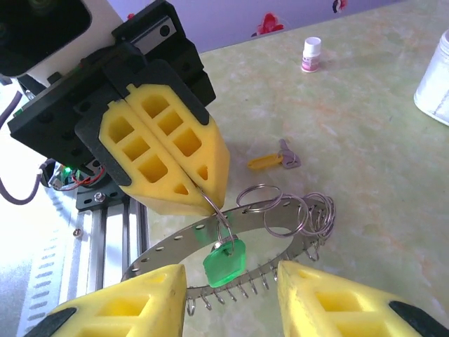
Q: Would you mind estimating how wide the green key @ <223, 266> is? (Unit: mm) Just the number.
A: 22
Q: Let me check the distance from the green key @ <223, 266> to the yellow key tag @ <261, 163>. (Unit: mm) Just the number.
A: 247
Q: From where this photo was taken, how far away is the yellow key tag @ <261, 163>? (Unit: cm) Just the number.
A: 36.5
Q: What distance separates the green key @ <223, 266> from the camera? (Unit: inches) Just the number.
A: 5.0
